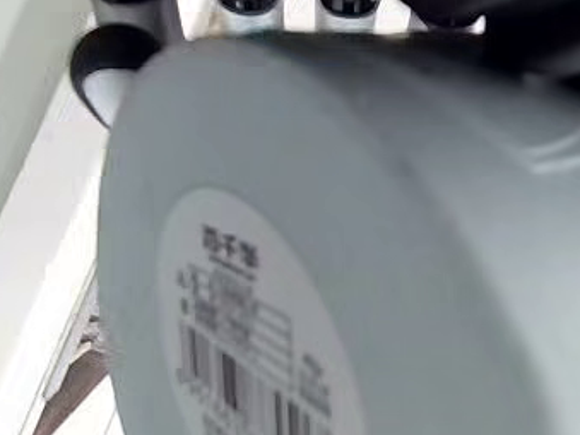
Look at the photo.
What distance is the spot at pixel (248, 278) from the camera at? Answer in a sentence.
Relative to the camera, the spot at pixel (248, 278) sits at a depth of 7.5 cm.

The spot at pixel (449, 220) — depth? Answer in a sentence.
The camera is separated from the spot at pixel (449, 220) by 5.0 cm.

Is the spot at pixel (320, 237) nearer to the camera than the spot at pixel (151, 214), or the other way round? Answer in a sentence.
Measured from the camera, the closer of the spot at pixel (151, 214) and the spot at pixel (320, 237) is the spot at pixel (320, 237).

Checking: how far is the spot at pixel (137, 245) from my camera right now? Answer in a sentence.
Seen from the camera, the spot at pixel (137, 245) lies at a depth of 9.6 cm.

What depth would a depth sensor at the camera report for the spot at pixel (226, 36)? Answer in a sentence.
The estimated depth of the spot at pixel (226, 36) from the camera is 6.6 cm.

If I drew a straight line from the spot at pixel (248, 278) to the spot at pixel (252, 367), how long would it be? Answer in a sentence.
The vector from the spot at pixel (248, 278) to the spot at pixel (252, 367) has a length of 1.3 cm.

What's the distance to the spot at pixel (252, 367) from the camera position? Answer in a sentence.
The distance from the camera to the spot at pixel (252, 367) is 7.8 cm.

